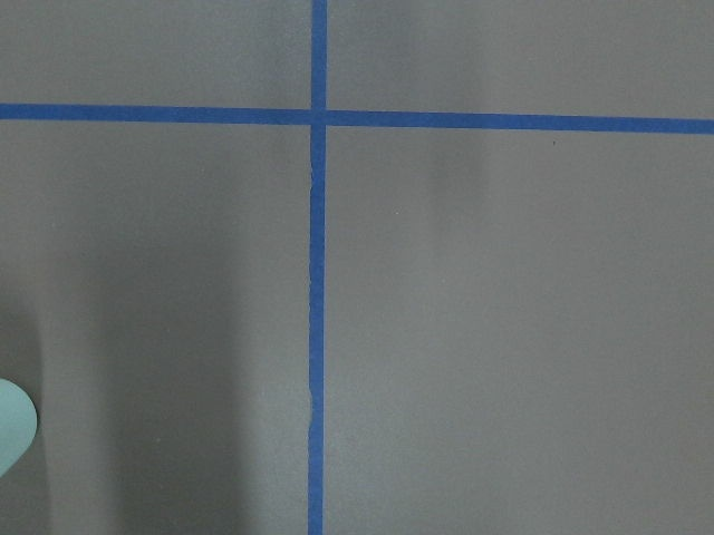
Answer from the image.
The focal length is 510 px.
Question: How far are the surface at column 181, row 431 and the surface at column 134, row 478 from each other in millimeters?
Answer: 43

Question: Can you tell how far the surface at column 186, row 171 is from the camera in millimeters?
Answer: 335

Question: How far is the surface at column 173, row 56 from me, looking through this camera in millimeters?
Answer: 331

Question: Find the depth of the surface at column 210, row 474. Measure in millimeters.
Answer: 343

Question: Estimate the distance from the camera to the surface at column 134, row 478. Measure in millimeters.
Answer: 339

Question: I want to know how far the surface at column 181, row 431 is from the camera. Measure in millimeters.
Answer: 341

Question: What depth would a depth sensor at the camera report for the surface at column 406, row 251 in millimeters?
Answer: 347

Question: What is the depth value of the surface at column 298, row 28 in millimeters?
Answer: 336

